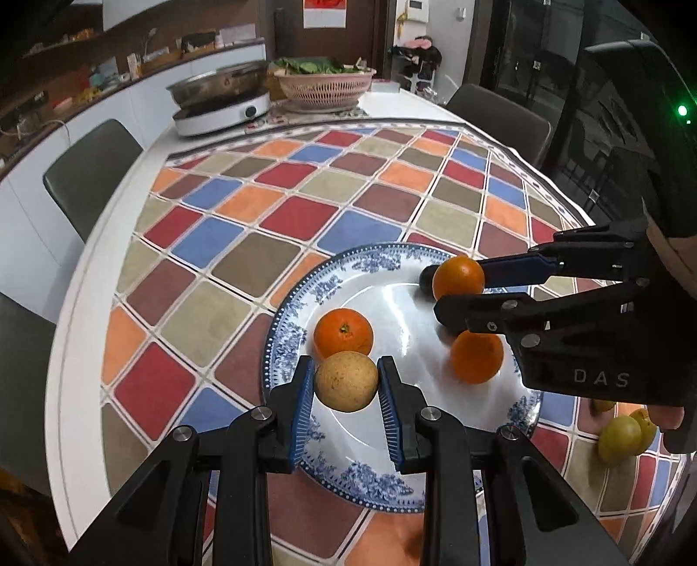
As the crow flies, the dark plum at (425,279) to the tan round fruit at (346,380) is 13.9 centimeters.
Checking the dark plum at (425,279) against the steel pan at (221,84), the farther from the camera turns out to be the steel pan.
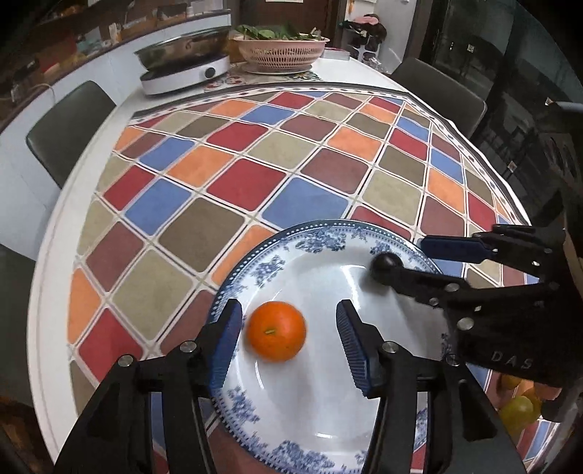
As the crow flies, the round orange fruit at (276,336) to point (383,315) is 9.4 centimeters.
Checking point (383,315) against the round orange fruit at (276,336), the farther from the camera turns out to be point (383,315).
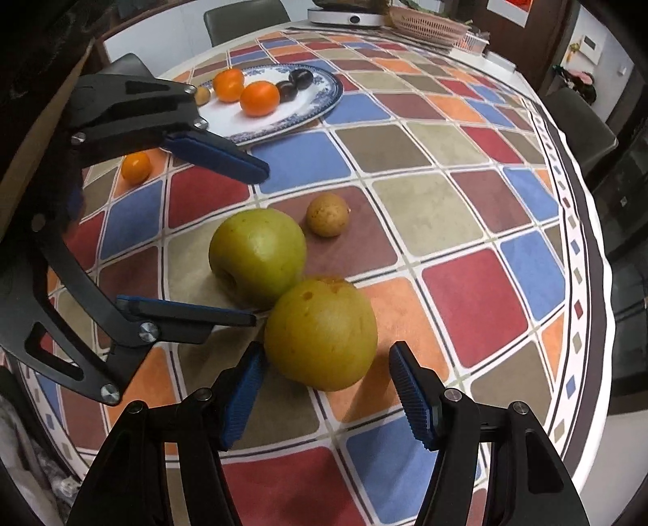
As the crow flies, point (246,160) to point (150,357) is 12.9 centimeters.
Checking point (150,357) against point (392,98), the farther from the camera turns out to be point (392,98).
